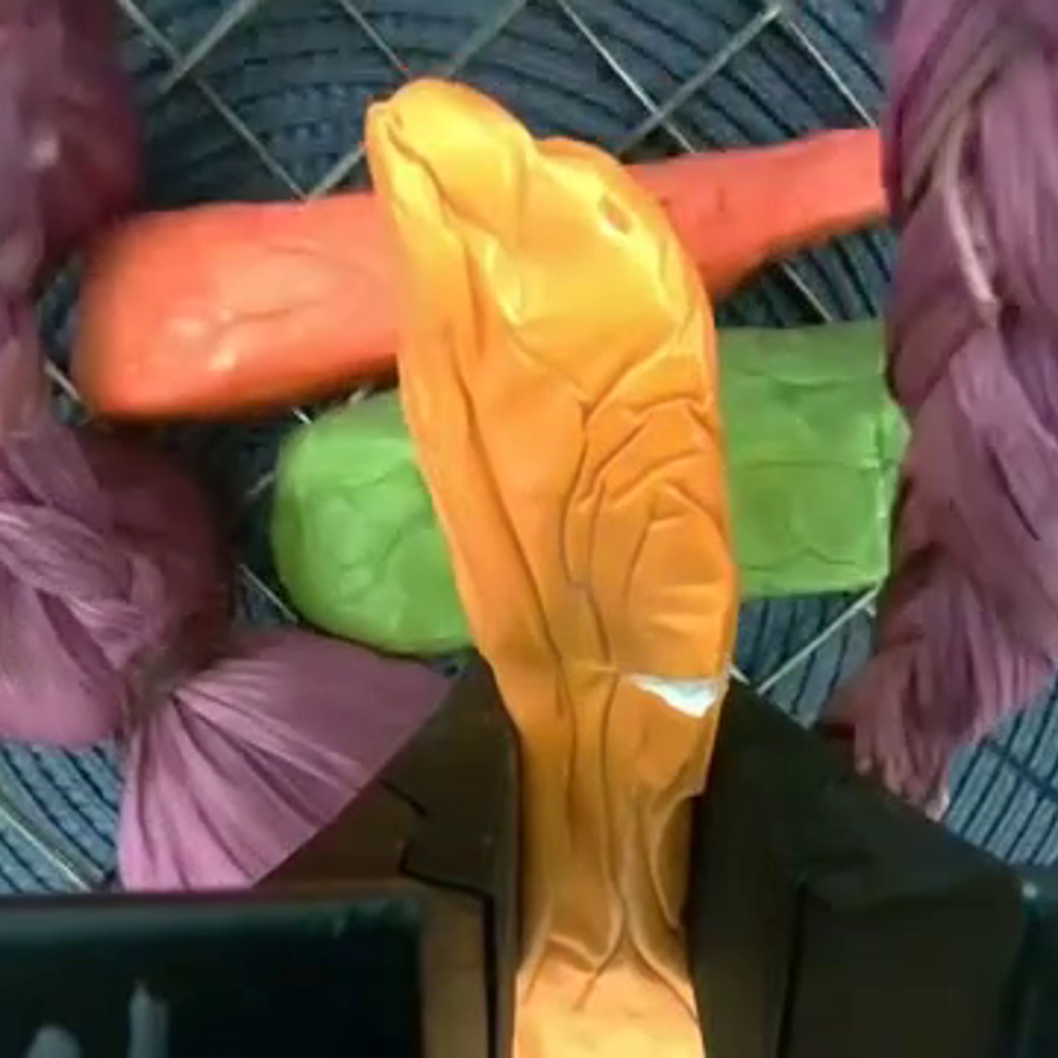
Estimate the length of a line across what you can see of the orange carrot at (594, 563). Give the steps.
Actual size: about 2.3 cm
Endpoints: (457, 583), (730, 545)
Apparent size = sqrt((730 - 457)^2 + (583 - 545)^2) = 276 px
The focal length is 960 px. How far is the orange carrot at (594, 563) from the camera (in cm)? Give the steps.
Distance from the camera = focal length * actual size / apparent size = 960 * 2.3 / 276 = 8.0 cm
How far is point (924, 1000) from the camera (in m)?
0.046
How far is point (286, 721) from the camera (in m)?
0.120
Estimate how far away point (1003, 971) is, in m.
0.039
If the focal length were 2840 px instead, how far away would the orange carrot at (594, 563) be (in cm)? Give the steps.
Distance from the camera = focal length * actual size / apparent size = 2840 * 2.3 / 276 = 23.7 cm
